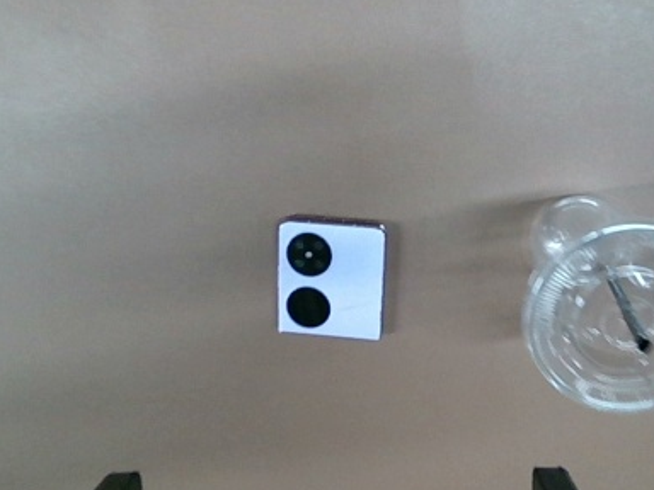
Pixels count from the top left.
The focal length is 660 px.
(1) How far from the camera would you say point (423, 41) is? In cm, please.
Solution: 41.7 cm
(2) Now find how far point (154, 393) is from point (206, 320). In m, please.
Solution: 0.081 m
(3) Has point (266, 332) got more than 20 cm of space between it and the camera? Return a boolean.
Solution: True
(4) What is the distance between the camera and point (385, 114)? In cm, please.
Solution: 43.6 cm
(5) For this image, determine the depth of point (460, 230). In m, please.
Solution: 0.449 m
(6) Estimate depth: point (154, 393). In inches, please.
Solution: 21.0 in
